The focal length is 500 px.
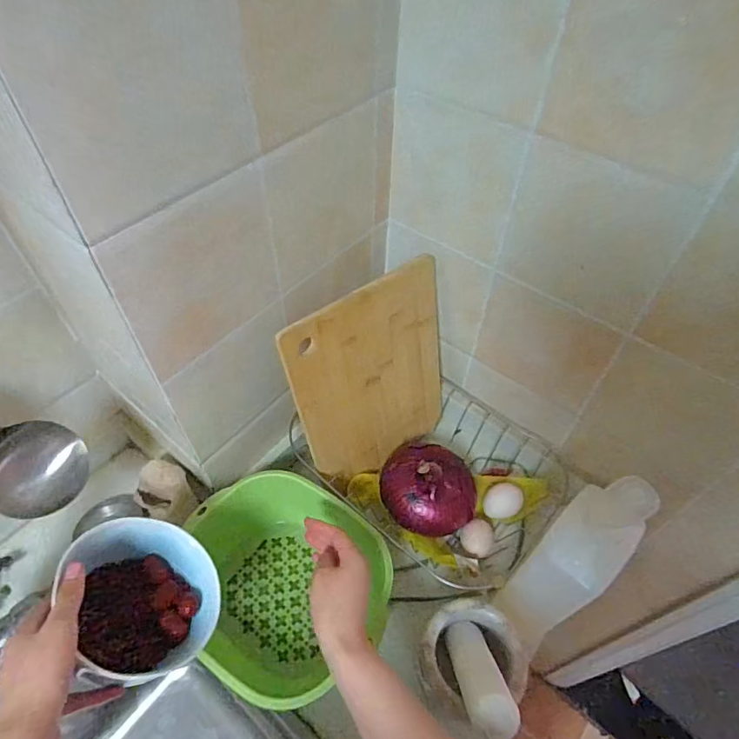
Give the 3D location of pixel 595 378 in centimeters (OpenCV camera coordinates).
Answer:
(25.2, 1.0, 55.7)

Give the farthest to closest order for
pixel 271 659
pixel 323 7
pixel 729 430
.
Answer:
pixel 271 659 → pixel 729 430 → pixel 323 7

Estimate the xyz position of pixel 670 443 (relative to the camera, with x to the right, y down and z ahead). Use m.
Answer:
(0.333, 0.082, 0.554)

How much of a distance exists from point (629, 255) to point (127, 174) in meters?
0.40

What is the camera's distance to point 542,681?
1.16 meters

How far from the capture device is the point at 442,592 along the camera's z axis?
590 mm

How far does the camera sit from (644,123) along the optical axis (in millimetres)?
375

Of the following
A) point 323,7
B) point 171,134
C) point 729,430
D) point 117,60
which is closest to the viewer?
point 117,60

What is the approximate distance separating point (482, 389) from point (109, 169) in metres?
0.51

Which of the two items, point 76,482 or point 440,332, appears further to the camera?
point 440,332

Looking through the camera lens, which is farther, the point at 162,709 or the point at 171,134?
the point at 162,709

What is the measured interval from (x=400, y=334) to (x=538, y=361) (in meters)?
0.17

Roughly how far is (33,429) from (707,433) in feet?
2.22

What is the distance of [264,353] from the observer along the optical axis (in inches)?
22.06

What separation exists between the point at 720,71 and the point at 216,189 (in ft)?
1.17

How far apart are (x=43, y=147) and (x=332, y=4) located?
0.24 metres

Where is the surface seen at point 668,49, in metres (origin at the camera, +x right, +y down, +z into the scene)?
(0.203, -0.218, 0.342)

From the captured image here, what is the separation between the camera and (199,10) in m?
0.31

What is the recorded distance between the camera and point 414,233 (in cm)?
59.2

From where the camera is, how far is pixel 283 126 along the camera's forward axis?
1.330ft

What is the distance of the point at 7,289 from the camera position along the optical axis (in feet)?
1.66

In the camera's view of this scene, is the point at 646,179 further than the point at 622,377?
No

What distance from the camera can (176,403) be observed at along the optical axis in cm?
47.3
